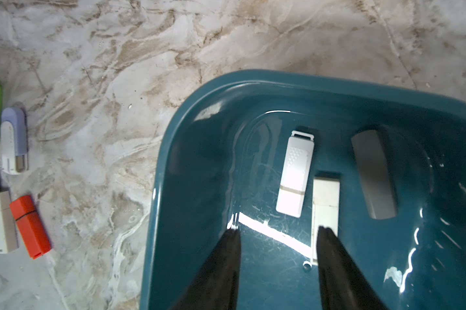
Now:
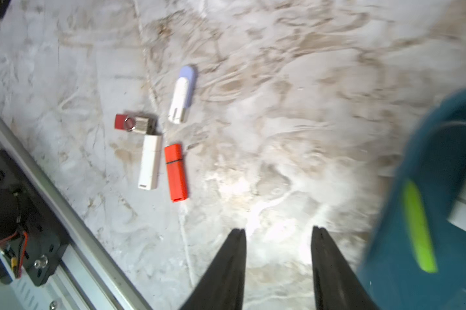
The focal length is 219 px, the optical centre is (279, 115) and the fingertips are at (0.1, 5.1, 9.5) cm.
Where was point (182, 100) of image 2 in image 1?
[12, 148]
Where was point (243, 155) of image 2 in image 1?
[93, 190]
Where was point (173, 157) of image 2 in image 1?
[21, 212]
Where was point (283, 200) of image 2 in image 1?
[140, 226]
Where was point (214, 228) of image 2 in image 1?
[84, 272]
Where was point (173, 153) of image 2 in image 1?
[20, 207]
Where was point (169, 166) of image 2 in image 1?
[19, 222]
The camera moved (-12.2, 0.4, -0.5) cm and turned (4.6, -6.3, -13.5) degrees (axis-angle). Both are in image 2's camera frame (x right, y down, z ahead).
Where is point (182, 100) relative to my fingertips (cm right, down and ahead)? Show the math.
In image 1: (12, 148)
Lens distortion: small
With the camera's turn undone = (12, 148) rotated by (-4.6, 6.3, 13.5) degrees = (62, 107)
Disparity in x = 62 - 182 = -120 px
Pixels from centre = 62 - 279 = -217 px
Depth = (focal length * move right - pixels from centre * move ahead) / disparity = (219 * (-12.2) - (-217) * (-0.5)) / (-120) = (-2671.8 - 108.5) / (-120) = -2780.3 / (-120) = 23.2 cm
Right of the camera = (x - centre x) * depth / focal length = (182 - 279) * 23.2 / 219 = -10.3 cm
Down from the camera = (y - centre y) * depth / focal length = (100 - 115) * 23.2 / 219 = -1.6 cm
Offset = (right, down, depth) - fingertips = (-10.3, -1.6, 23.2) - (0.1, 5.1, 9.5) = (-10.4, -6.7, 13.7) cm
Between the fingers? no
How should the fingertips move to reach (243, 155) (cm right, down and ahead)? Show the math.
In image 1: (93, 190)
Lens distortion: small
With the camera's turn undone = (93, 190) rotated by (-4.6, 6.3, 13.5) degrees = (114, 162)
Disparity in x = 114 - 243 = -129 px
Pixels from centre = 114 - 279 = -165 px
Depth = (focal length * move right - pixels from centre * move ahead) / disparity = (219 * (-12.2) - (-165) * (-0.5)) / (-129) = (-2671.8 - 82.5) / (-129) = -2754.3 / (-129) = 21.4 cm
Right of the camera: about -3.6 cm
Down from the camera: about 3.7 cm
Offset = (right, down, depth) - fingertips = (-3.6, 3.7, 21.4) - (0.1, 5.1, 9.5) = (-3.7, -1.4, 11.9) cm
Between the fingers? no
